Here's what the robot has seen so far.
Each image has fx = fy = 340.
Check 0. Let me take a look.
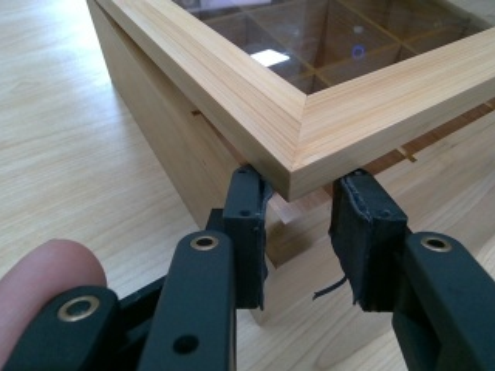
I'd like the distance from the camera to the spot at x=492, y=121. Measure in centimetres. 16.3 cm
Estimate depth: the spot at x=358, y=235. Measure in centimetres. 7.9 cm
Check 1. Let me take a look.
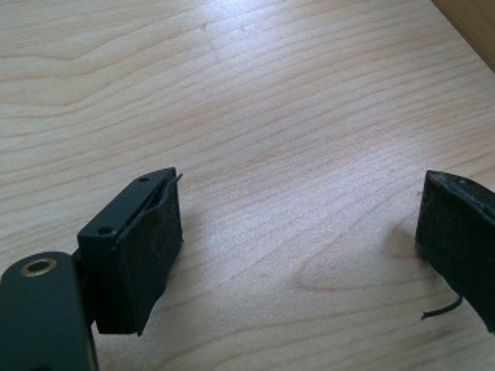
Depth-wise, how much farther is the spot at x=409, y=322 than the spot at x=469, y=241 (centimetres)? 2.1 cm
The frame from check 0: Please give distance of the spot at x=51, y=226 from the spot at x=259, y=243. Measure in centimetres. 16.7 cm
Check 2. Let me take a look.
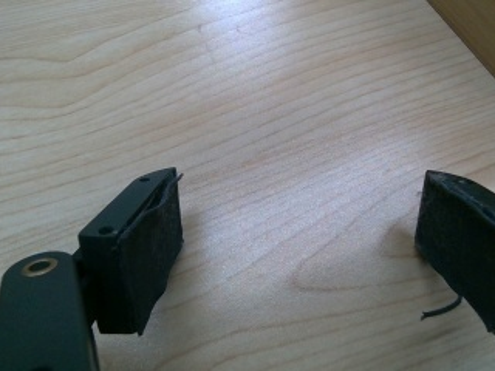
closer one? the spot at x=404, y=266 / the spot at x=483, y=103 the spot at x=404, y=266
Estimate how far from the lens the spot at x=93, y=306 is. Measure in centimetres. 6.5 cm
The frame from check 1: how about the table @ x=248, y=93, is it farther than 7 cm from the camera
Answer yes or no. yes
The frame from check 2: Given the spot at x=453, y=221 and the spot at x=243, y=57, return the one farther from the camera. the spot at x=243, y=57
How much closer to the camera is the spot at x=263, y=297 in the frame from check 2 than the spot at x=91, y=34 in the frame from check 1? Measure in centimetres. 5.3 cm
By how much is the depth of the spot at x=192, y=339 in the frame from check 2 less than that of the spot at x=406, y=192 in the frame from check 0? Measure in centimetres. 6.9 cm
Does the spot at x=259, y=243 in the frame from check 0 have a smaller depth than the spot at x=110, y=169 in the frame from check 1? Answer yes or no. yes
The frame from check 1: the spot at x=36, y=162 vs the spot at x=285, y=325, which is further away the spot at x=36, y=162
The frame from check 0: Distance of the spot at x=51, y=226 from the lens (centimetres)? 19.7 cm
